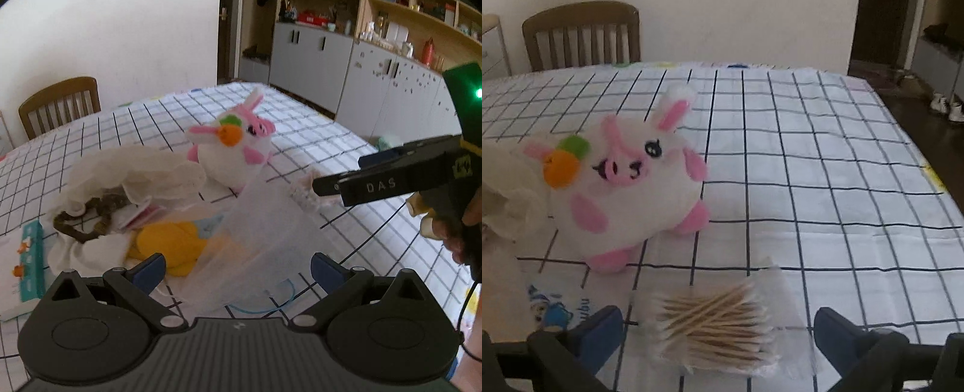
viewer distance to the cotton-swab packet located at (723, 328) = 0.187 m
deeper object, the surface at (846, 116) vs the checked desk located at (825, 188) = the surface at (846, 116)
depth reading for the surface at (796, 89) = 0.477 m
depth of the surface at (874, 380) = 0.064 m
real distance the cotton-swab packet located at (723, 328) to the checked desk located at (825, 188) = 0.175 m
